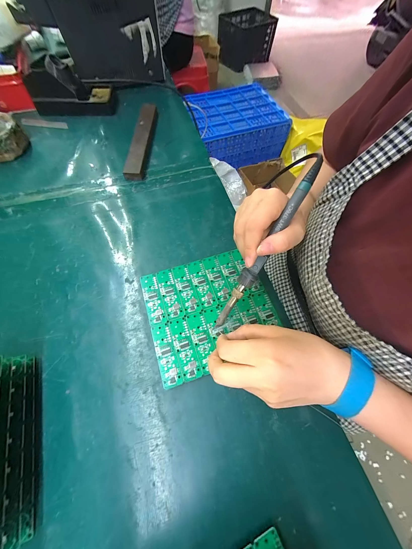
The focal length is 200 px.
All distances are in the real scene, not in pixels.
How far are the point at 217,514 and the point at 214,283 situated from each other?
220 mm

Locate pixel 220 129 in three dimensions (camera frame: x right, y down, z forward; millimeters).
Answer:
(72, -705, 963)

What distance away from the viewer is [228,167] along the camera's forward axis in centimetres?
91.3

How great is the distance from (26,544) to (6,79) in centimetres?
66.7

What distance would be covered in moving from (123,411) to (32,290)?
19.5 cm

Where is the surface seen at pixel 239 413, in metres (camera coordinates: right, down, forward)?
(0.036, 0.149, 0.212)

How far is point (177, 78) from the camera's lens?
3.516 feet

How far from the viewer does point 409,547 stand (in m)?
0.641

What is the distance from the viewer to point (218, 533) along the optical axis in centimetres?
17.1

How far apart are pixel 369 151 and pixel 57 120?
0.555 meters

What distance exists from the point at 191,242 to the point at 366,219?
207 mm

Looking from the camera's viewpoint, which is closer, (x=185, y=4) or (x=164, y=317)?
(x=164, y=317)

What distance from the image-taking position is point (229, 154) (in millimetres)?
1013

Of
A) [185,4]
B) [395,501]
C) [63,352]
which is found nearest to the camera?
[63,352]

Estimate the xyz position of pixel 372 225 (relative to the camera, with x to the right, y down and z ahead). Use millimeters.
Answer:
(152, -45, 180)

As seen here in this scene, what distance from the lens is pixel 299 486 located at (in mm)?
186

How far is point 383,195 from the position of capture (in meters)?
0.175

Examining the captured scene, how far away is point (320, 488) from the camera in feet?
0.613

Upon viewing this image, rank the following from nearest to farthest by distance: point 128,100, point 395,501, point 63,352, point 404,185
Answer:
point 404,185, point 63,352, point 128,100, point 395,501

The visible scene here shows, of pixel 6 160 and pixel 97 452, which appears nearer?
pixel 97 452

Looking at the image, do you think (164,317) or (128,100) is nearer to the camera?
(164,317)

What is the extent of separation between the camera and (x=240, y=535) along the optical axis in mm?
171

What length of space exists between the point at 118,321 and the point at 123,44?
0.553 meters
